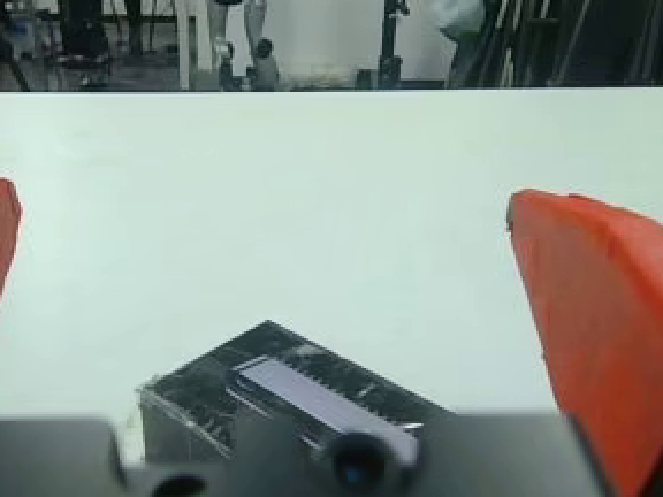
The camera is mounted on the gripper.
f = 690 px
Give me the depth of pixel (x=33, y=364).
Depth: 26.8cm.
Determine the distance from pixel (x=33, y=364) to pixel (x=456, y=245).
The distance is about 22.1cm.
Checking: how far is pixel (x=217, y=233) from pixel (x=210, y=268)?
Estimated: 4.6cm.
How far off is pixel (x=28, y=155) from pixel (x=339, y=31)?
About 274.8cm apart.
